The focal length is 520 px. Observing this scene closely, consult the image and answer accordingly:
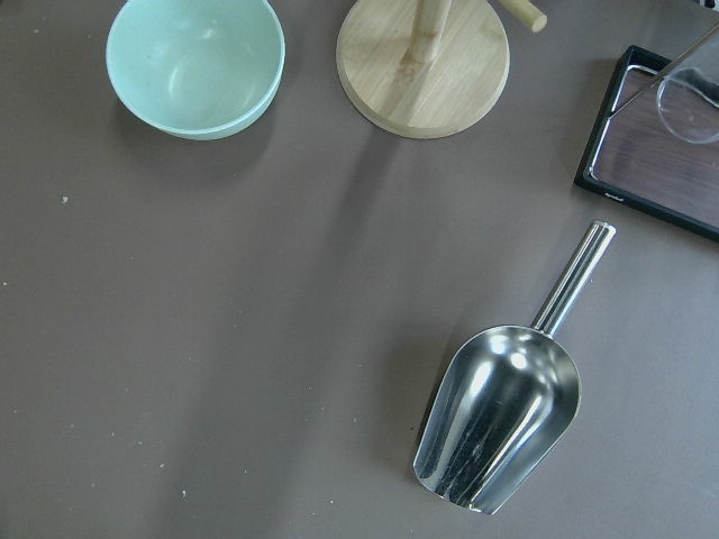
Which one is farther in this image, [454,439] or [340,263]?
[340,263]

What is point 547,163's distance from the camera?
1.457ft

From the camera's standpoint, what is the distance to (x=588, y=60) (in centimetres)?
45.9

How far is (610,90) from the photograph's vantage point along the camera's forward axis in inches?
17.57

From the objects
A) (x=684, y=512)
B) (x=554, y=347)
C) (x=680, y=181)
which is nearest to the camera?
(x=554, y=347)

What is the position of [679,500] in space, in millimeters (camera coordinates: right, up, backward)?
(249, -182, -404)

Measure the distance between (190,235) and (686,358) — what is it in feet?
1.369

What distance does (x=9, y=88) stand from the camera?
1.455 feet

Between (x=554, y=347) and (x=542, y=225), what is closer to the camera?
(x=554, y=347)

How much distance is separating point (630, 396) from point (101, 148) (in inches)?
18.90

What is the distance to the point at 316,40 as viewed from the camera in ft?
1.497

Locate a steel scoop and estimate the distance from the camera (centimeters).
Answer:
[499, 409], 38.8 centimeters

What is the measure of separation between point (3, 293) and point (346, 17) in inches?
14.53

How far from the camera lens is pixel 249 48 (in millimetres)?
429

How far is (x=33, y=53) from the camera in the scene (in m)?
0.449

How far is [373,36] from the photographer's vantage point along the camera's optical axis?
44.6 centimetres

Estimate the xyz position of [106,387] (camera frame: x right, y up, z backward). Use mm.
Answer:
(-200, -94, -408)

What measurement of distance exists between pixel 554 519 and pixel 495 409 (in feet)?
0.332
